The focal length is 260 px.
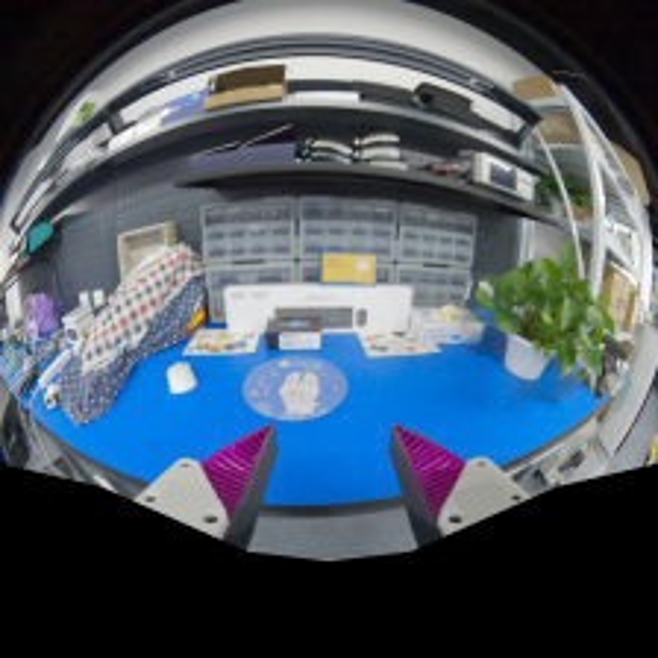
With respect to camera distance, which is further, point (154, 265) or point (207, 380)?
point (154, 265)

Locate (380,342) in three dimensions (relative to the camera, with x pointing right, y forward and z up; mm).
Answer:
(141, 705, -39)

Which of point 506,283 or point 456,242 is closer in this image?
point 506,283

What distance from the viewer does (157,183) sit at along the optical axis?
0.69 metres

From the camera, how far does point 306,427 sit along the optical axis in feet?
1.37

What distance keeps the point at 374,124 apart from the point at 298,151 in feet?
0.96

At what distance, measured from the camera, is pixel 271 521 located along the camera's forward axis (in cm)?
86.4

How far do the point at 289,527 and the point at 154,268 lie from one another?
1.11 meters

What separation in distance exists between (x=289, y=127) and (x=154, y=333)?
2.147 feet

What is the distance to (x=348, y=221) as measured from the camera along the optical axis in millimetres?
675

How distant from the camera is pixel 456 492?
0.07 metres

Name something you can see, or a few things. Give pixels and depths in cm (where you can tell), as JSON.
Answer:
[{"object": "round grey-blue mouse mat", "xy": [295, 389], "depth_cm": 50.5}, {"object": "white printer", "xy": [318, 304], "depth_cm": 70.5}, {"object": "blue table", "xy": [339, 456], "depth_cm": 36.1}, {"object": "green potted plant", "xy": [553, 309]}]

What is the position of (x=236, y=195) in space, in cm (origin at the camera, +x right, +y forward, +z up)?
(-31.9, 75.6, 45.6)

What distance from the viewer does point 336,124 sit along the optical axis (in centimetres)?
65.8

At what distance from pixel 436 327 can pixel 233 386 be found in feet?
1.78

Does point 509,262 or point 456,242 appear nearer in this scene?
point 456,242

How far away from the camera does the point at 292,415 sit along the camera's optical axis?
43.6 cm

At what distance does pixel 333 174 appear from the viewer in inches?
22.69
